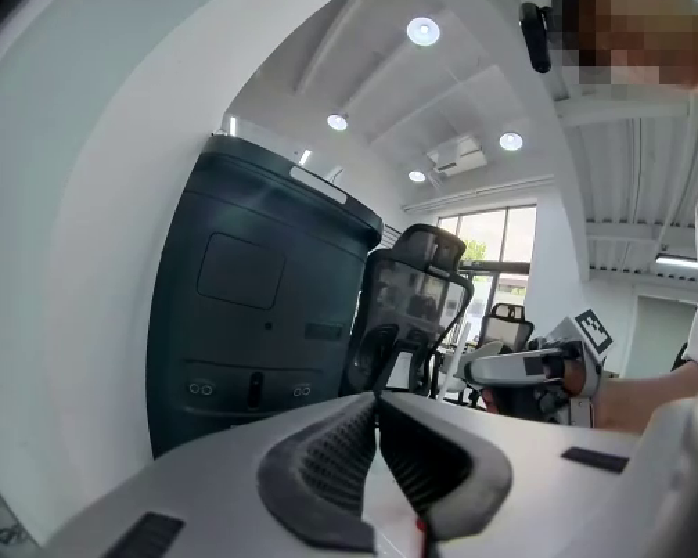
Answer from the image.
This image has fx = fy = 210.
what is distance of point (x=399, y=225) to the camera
253.6 inches
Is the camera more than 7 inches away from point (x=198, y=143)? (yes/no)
yes
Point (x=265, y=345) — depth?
16.5 inches
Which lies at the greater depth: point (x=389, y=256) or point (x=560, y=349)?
point (x=389, y=256)
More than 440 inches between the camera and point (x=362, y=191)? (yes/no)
no
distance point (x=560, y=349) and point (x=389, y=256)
24.2 inches
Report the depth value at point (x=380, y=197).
236.6 inches
